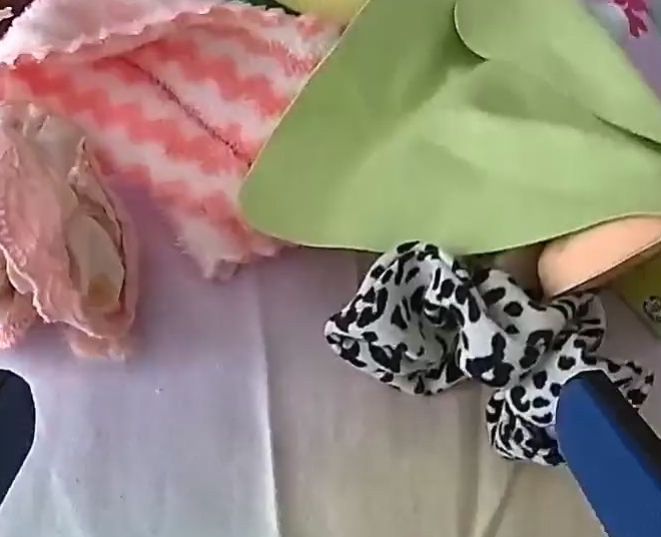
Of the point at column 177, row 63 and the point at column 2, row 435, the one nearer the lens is the point at column 2, row 435.
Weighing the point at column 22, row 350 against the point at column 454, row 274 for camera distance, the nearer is the point at column 454, row 274.
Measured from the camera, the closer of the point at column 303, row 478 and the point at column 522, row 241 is the point at column 522, row 241.
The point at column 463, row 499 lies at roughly 16.6 cm from the camera.
